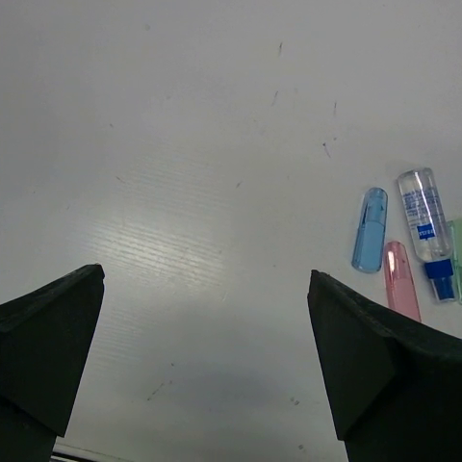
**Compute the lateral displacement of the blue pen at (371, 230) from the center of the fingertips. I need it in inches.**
6.0 right

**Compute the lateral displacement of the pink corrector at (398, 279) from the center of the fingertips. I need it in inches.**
7.0 right

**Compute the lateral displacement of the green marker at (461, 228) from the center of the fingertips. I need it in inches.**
9.6 right

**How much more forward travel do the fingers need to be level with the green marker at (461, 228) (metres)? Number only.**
0.160

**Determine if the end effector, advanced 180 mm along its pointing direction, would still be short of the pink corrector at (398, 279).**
no

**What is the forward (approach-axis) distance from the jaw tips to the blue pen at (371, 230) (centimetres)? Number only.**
15.4

